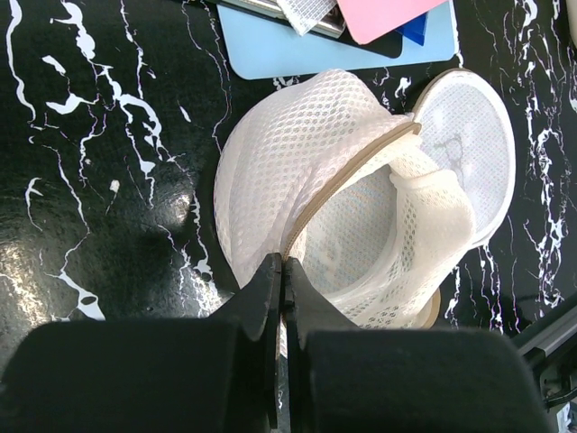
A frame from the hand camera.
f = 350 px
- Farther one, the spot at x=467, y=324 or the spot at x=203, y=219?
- The spot at x=467, y=324
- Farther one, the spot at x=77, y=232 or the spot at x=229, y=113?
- The spot at x=229, y=113
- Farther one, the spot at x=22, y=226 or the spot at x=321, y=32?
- The spot at x=321, y=32
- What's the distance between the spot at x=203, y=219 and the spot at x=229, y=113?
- Around 70 mm
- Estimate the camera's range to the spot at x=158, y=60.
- Around 204 mm
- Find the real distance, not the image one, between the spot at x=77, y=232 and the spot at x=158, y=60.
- Around 108 mm
